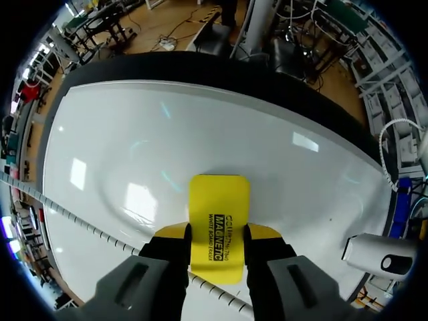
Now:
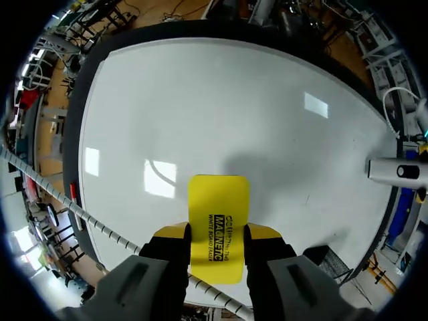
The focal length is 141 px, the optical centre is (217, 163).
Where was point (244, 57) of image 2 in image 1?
[165, 109]
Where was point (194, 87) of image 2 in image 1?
[107, 155]
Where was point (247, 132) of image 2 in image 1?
[152, 221]
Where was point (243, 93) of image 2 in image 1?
[152, 168]
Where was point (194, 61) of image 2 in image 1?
[114, 118]
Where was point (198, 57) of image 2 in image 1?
[118, 112]
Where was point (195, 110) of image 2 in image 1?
[106, 183]
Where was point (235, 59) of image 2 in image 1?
[152, 115]
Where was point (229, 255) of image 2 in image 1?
moved
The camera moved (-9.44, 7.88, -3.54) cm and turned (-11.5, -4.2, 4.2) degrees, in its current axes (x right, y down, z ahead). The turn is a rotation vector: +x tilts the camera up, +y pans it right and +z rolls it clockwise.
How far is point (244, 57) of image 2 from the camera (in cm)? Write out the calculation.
In image 1: (165, 109)
Lens distortion: too large to triangulate
Depth by eye ≈ 16.7 cm
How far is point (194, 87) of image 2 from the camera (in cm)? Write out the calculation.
In image 1: (107, 155)
Lens distortion: too large to triangulate
Depth by eye ≈ 17.6 cm
